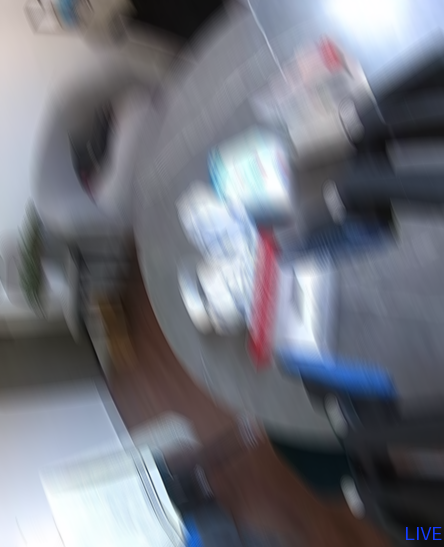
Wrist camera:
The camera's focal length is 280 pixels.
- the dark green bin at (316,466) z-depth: 0.449 m
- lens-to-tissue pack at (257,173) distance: 0.200 m
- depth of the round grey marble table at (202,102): 0.294 m
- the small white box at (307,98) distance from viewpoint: 0.153 m
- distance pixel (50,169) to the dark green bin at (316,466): 1.596 m
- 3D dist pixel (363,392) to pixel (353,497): 0.033 m
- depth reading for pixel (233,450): 0.960 m
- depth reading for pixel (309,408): 0.179 m
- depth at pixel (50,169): 1.172 m
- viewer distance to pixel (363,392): 0.067 m
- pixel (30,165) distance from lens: 1.191 m
